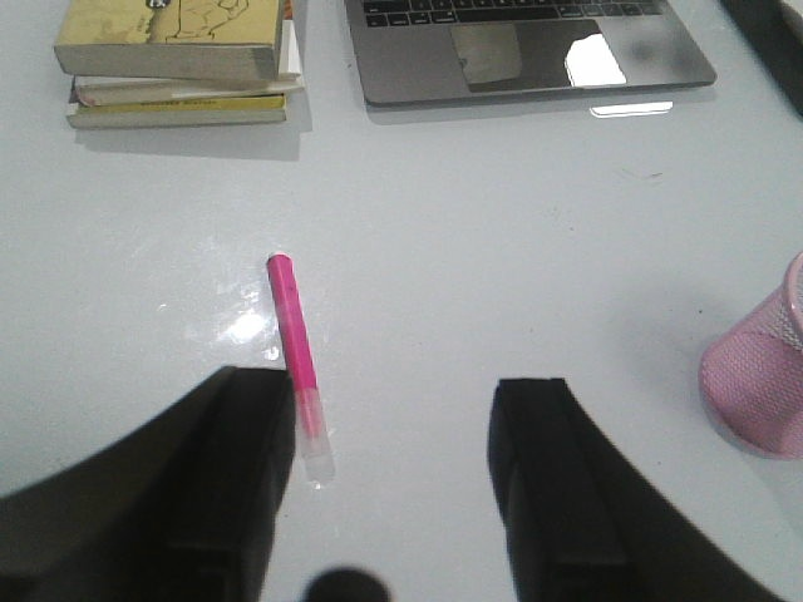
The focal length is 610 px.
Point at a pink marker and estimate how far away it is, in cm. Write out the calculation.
Pixel: (310, 425)
Edges: (275, 254), (322, 483)
Size in the image = √((322 − 275)² + (483 − 254)²) = 234 px
Real size ≈ 14.1 cm
Depth = focal length × real size ÷ size in the image = 610 × 14.1 ÷ 234 = 36.8 cm
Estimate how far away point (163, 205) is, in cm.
42.0
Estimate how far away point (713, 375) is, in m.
0.37
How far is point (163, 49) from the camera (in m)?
0.41
